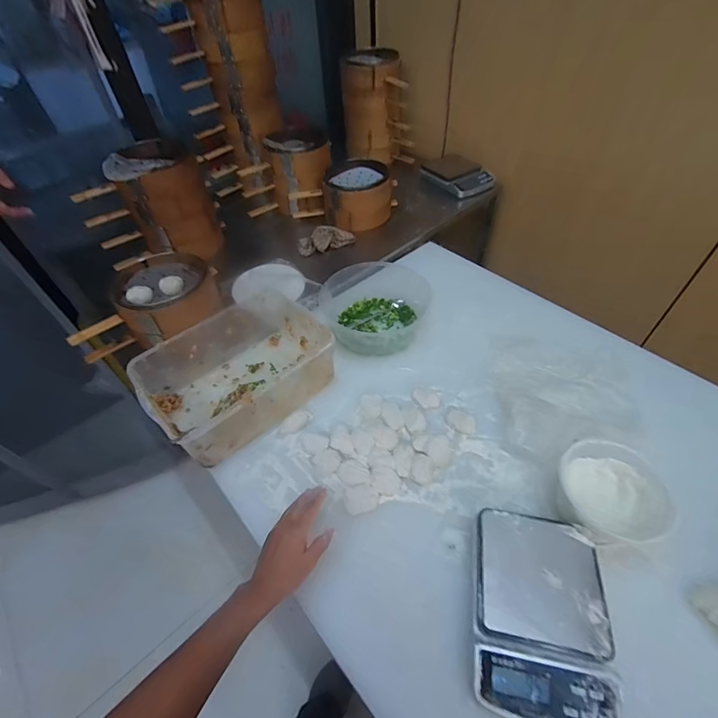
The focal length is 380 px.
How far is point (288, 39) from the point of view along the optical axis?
127.4 centimetres

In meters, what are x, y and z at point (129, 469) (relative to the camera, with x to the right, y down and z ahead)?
(-0.974, 0.468, 1.596)

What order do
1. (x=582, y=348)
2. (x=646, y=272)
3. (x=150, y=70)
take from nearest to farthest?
(x=582, y=348) → (x=150, y=70) → (x=646, y=272)

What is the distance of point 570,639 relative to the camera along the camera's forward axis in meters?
0.437

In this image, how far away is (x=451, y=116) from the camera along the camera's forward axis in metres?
1.273

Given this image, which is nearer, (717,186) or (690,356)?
(717,186)

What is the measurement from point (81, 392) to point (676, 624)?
2042 mm

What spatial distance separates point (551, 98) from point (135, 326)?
1.311 metres

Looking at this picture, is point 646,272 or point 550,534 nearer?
point 550,534

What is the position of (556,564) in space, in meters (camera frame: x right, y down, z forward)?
(0.256, 0.267, 0.488)

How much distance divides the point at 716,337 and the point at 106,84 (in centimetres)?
176.0

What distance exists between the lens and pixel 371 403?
70.3 centimetres

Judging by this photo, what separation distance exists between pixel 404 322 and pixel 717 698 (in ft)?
2.291

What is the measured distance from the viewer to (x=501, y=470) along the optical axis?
61.5 centimetres

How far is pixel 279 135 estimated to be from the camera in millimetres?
1118

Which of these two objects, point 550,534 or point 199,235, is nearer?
point 550,534

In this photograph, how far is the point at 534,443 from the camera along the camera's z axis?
2.001ft

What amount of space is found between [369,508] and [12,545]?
1730 millimetres

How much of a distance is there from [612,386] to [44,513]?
2.032 m

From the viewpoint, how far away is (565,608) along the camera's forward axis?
0.458 m

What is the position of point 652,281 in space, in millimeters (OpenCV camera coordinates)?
(882, -234, 1130)

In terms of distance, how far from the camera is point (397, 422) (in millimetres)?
671

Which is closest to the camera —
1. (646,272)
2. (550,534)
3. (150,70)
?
(550,534)
